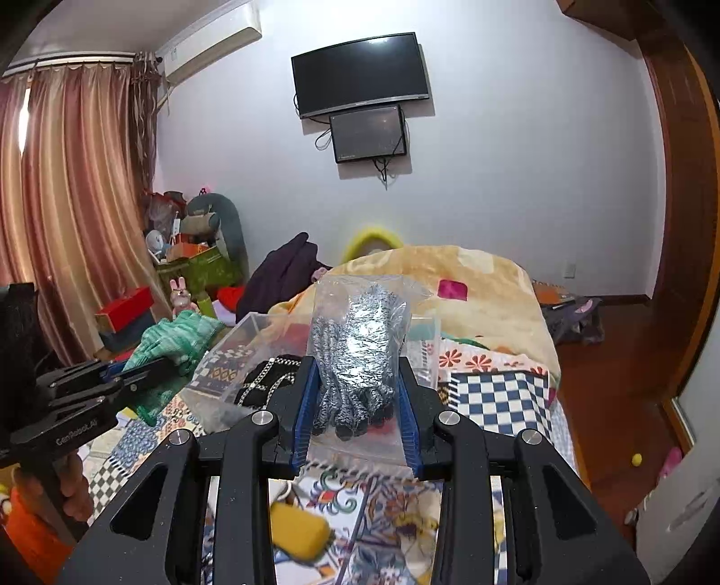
the spot at pixel column 164, row 272 vs the spot at pixel column 284, row 342, which is further away Answer: My answer is the spot at pixel column 164, row 272.
Checking: how far is the spot at pixel column 354, row 118 from my camera right now? Answer: It's roughly 1.27 metres from the lens.
Measured from the camera, is the bin at column 234, row 355 farther than the spot at pixel column 287, row 65? Answer "NOT_FOUND" if you can't see it. Answer: no
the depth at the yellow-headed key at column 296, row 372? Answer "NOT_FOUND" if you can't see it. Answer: NOT_FOUND
